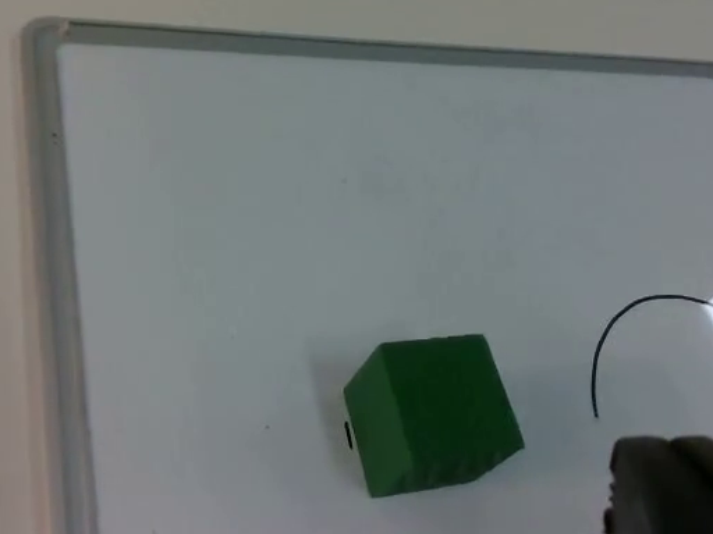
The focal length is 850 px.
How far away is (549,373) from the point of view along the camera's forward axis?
41.9 centimetres

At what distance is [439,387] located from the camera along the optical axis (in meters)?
0.327

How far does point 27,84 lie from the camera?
41.4 cm

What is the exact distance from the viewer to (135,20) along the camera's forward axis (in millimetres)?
461

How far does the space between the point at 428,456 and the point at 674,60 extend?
15.70 inches

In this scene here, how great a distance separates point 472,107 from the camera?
505 mm

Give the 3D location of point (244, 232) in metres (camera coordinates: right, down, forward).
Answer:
(-0.054, -0.016, 0.406)

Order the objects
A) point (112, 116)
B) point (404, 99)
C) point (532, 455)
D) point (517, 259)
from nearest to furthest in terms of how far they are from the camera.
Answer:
point (532, 455) < point (112, 116) < point (517, 259) < point (404, 99)

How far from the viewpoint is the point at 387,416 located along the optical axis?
326mm

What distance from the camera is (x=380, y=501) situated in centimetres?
35.5

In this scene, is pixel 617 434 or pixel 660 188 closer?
pixel 617 434

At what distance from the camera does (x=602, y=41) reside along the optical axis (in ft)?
1.942

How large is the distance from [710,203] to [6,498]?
423 millimetres

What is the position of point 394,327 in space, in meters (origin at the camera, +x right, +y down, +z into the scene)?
(0.018, 0.029, 0.404)

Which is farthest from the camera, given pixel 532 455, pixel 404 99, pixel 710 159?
pixel 710 159

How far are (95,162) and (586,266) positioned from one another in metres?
0.260

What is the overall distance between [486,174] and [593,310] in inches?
3.74

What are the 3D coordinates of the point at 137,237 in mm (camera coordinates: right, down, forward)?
(-100, -14, 386)

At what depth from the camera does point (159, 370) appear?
13.96 inches

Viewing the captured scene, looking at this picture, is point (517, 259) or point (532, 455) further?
point (517, 259)

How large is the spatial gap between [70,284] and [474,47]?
29.4cm

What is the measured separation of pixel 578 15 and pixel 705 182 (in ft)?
0.495

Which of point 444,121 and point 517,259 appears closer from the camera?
point 517,259
